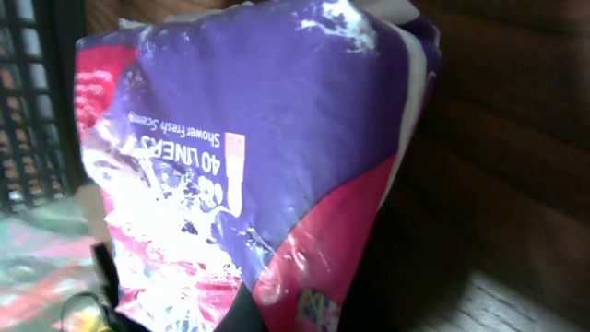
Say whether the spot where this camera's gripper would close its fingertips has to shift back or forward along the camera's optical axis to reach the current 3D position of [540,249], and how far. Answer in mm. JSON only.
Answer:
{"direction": "back", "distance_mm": 27}

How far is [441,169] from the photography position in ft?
0.27

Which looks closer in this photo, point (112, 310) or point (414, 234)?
point (414, 234)

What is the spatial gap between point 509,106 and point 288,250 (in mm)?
60

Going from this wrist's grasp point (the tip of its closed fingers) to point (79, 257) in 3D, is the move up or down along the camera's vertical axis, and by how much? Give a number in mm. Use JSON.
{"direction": "down", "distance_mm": 272}

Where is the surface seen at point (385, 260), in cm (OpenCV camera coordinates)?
(3.1, 3.2, 9.9)

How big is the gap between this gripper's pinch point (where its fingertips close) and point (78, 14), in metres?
0.39

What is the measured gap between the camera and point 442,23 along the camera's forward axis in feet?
0.24

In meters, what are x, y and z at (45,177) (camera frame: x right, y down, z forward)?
(-0.316, 0.016, 0.379)

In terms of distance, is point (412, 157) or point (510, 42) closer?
point (510, 42)

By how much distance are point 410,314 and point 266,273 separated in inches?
2.16

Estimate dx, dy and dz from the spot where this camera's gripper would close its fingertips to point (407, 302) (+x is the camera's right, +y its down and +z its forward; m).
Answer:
(0.037, 0.009, 0.001)

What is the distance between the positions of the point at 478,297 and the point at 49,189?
48.5 cm

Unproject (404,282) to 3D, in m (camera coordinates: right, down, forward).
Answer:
(0.036, 0.038, 0.095)

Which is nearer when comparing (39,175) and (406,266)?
(406,266)

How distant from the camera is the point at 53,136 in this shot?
0.36 m

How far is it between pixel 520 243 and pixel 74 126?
0.46 m

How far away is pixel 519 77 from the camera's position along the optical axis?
0.213 feet

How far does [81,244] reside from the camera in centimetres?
96.9

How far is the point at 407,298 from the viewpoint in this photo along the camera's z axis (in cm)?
9.5

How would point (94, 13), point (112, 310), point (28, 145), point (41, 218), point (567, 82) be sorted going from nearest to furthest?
point (567, 82) < point (94, 13) < point (28, 145) < point (112, 310) < point (41, 218)

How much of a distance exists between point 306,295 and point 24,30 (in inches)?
15.50

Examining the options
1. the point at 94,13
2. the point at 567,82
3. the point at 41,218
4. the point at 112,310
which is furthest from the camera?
the point at 41,218

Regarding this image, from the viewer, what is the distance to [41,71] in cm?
32.3

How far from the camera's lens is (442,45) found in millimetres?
75

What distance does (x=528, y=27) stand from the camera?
0.06 meters
